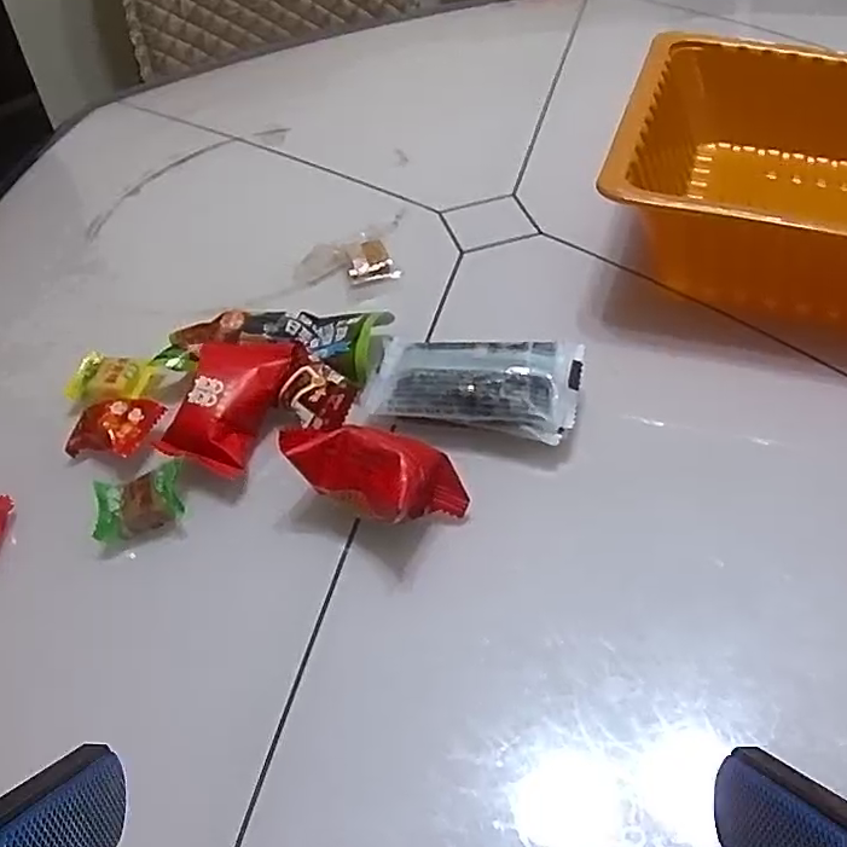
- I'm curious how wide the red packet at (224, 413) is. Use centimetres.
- 3.6 centimetres
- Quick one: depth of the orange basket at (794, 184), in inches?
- 18.3 inches
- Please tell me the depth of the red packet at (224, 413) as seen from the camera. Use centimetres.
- 37.4 centimetres
